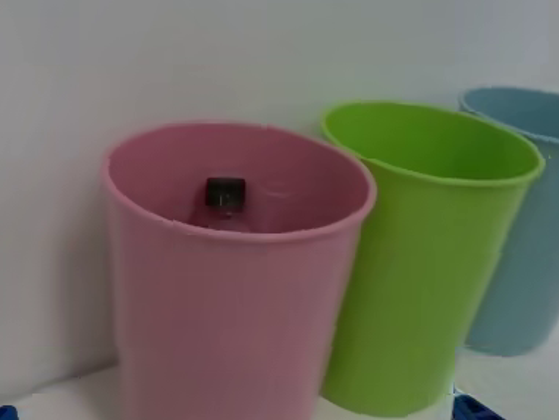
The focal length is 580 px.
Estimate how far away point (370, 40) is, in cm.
48.1
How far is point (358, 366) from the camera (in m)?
0.463
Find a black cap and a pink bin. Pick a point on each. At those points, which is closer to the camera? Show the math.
Black cap: at (232, 196), depth ≈ 40.5 cm
Pink bin: at (222, 364), depth ≈ 33.5 cm
Comparison: 33.5 < 40.5
Closer: pink bin
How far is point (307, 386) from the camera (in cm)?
38.0
